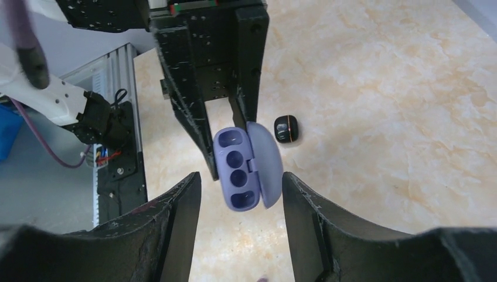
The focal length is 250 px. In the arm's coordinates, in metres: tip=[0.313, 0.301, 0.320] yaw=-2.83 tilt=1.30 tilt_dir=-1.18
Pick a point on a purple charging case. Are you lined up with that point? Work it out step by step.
Purple charging case: at (247, 155)
Spot straight below the gripper: (256, 192)
Gap right in the image ≈ -0.004 m
Gap up in the image ≈ 0.026 m
Image right, in the arm's axes = (cos(yaw), sin(yaw)) = (cos(-2.83), sin(-2.83)) = (-0.952, -0.307)
Image up, in the arm's axes = (-sin(yaw), cos(yaw)) = (0.307, -0.952)
Move = gap right × image right + gap up × image up = -0.004 × (-0.952, -0.307) + 0.026 × (0.307, -0.952) = (0.012, -0.024) m
Target = tip + move = (0.313, 0.301) + (0.012, -0.024) = (0.325, 0.277) m
Distance to move = √(0.012² + (-0.024)²) = 0.027 m
Lined up (within 0.02 m)? 0.027 ≥ 0.02, so no
